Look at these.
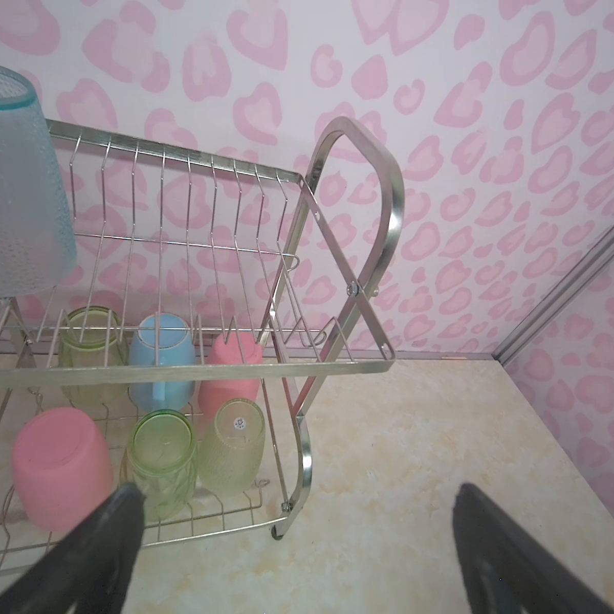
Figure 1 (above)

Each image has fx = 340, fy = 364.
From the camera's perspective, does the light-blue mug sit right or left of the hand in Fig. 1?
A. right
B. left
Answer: B
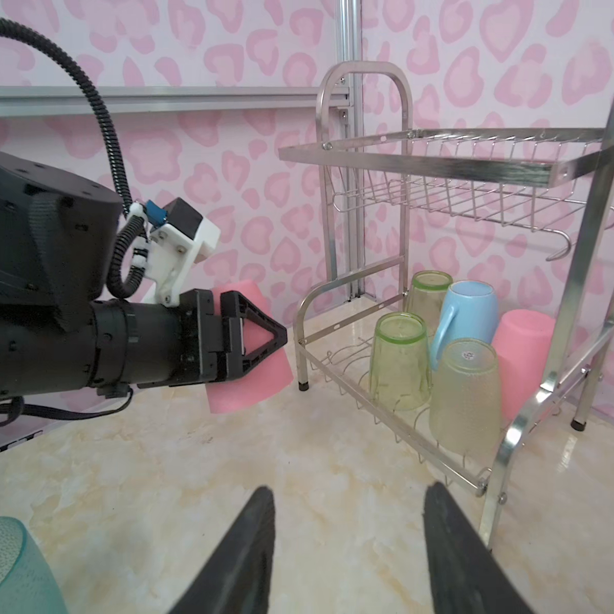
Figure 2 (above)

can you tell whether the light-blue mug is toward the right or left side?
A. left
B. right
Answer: B
